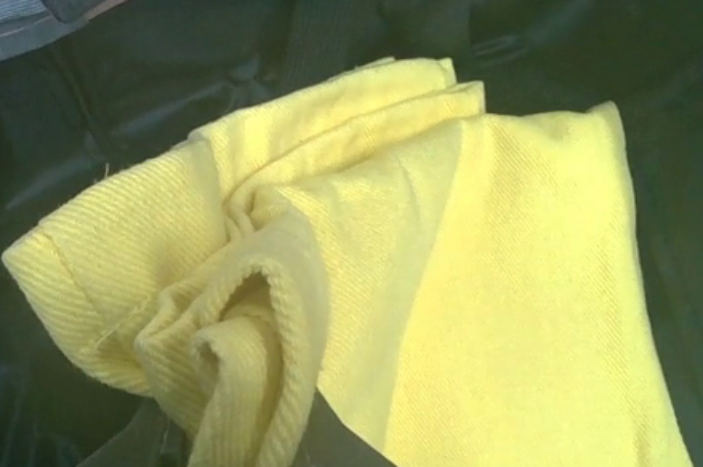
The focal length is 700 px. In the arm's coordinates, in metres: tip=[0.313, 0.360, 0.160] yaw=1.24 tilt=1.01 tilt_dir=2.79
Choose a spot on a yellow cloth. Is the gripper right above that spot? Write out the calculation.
Yellow cloth: at (369, 248)
Where the gripper would land: (240, 385)
Gap right in the picture ≈ 0.032 m
Gap up in the picture ≈ 0.032 m
Picture right, in the arm's axes = (cos(yaw), sin(yaw)) = (cos(1.24), sin(1.24)) = (0.325, 0.946)
Picture up, in the arm's axes = (-sin(yaw), cos(yaw)) = (-0.946, 0.325)
Move = gap right * picture right + gap up * picture up = 0.032 * (0.325, 0.946) + 0.032 * (-0.946, 0.325) = (-0.020, 0.041) m
Target = tip + move = (0.313, 0.360) + (-0.020, 0.041) = (0.293, 0.401) m
Length of the move = sqrt((-0.020)^2 + 0.041^2) = 0.046 m
Lined up (within 0.02 m)? 0.046 >= 0.02, so no
